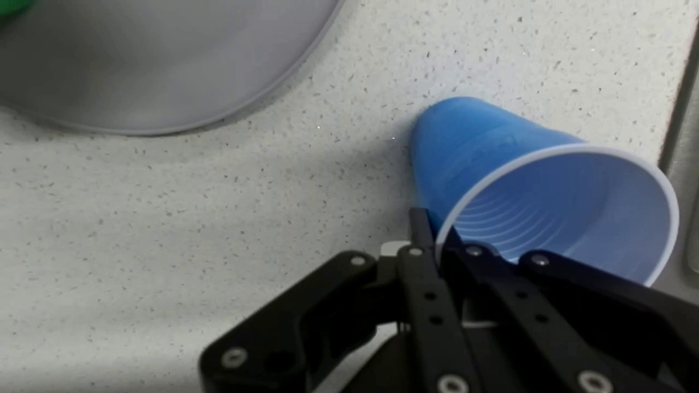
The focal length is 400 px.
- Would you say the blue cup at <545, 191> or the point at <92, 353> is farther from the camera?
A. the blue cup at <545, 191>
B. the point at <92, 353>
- B
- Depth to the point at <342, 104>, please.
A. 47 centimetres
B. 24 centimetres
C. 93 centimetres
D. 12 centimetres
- B
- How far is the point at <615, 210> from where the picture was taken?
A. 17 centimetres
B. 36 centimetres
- A
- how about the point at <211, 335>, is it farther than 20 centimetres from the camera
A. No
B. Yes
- B
